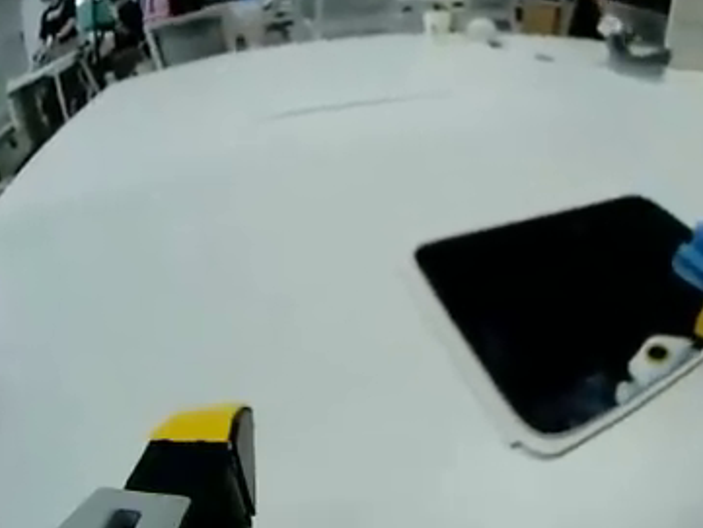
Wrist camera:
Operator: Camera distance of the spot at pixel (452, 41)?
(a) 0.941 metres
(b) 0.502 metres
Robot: a
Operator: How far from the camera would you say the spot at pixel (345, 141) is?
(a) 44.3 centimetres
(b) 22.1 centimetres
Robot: a
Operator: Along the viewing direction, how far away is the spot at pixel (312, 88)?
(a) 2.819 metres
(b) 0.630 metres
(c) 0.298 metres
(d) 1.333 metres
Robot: b
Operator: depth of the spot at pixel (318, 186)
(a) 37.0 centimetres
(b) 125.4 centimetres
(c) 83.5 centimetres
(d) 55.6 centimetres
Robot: a
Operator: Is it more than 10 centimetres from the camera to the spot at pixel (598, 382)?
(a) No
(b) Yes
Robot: b
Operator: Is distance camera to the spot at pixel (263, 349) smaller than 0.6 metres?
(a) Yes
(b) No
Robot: a
